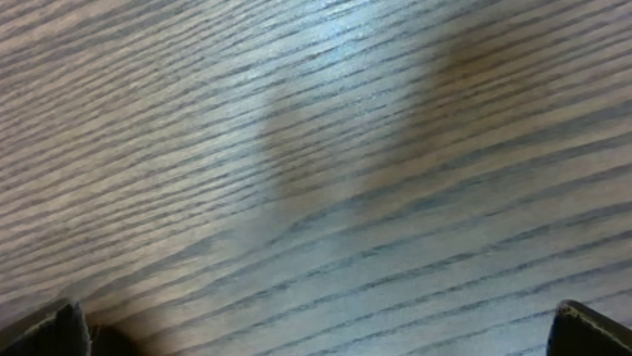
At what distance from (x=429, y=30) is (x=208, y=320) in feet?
0.446

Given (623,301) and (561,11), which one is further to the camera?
(623,301)

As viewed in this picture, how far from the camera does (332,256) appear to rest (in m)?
0.176

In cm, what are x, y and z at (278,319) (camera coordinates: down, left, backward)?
(5.4, 1.4, -18.7)

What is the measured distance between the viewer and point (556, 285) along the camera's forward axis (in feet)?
0.539

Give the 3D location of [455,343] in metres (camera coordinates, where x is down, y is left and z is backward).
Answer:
(0.059, -0.050, -0.177)

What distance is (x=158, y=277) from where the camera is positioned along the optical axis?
0.192 m

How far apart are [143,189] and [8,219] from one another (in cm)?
6.4

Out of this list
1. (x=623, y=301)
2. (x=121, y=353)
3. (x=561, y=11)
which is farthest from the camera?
(x=121, y=353)

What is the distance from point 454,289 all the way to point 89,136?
14.5cm

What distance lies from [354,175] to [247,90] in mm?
47

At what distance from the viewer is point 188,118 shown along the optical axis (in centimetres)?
17.2

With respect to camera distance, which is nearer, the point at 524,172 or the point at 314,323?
the point at 524,172

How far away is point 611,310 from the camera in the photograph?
163 mm

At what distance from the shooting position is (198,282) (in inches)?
7.46

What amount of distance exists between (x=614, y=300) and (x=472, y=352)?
5.1cm

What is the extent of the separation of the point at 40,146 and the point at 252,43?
0.095m

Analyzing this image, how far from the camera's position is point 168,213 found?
18.3 cm

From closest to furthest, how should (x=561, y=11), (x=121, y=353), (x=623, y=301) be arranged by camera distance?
(x=561, y=11) → (x=623, y=301) → (x=121, y=353)

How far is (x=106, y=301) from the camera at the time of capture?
0.656ft

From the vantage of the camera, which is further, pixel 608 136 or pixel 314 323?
pixel 314 323

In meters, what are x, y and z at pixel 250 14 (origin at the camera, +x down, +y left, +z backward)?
(-0.055, 0.022, -0.158)

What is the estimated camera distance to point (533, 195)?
0.158 metres
